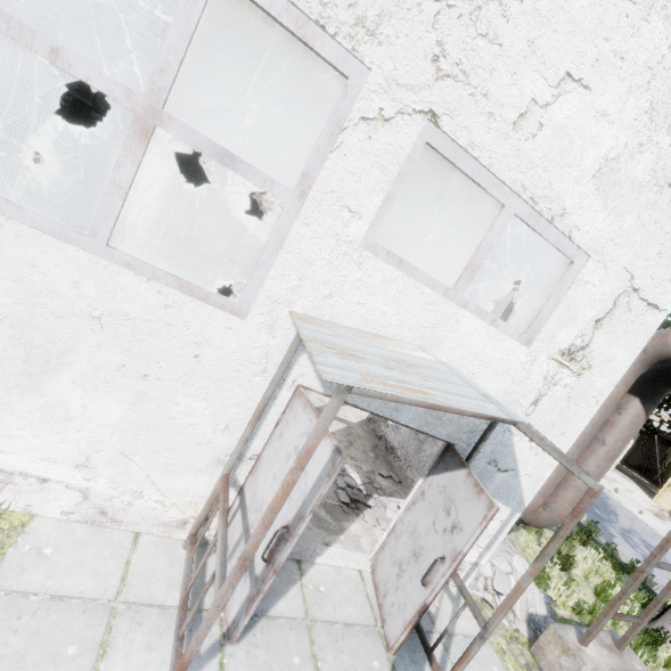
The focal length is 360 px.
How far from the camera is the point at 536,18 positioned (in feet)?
11.0

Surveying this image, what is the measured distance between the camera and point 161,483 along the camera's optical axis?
3966 millimetres

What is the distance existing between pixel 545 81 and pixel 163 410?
4.99m

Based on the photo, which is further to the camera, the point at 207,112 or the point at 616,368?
the point at 207,112

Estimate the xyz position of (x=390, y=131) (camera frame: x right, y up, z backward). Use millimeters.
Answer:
(508, 1872, -3358)

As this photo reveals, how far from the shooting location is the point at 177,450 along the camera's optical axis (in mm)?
3885

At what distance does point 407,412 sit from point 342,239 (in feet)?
7.39

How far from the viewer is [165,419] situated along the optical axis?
3745mm

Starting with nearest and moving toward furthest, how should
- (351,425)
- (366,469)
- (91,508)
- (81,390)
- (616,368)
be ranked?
(81,390)
(91,508)
(616,368)
(366,469)
(351,425)

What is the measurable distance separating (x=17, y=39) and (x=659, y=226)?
6.59m

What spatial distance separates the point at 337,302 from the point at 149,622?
3443 mm

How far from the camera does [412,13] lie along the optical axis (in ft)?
10.2

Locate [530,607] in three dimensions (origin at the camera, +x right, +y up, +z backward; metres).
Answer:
(3.38, -4.71, -6.14)

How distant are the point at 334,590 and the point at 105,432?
3383mm

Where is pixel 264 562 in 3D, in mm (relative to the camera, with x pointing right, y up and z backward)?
(-640, -2074, -3332)

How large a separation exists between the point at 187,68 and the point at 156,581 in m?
16.3

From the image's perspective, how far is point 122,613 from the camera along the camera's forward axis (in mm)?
3312

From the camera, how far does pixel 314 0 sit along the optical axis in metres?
2.91

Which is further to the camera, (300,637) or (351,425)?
(351,425)

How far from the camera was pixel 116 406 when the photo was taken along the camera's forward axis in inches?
141

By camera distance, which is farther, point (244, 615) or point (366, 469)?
point (366, 469)

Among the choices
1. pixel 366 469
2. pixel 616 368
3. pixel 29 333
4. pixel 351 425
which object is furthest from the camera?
pixel 351 425

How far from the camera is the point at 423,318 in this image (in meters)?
4.09
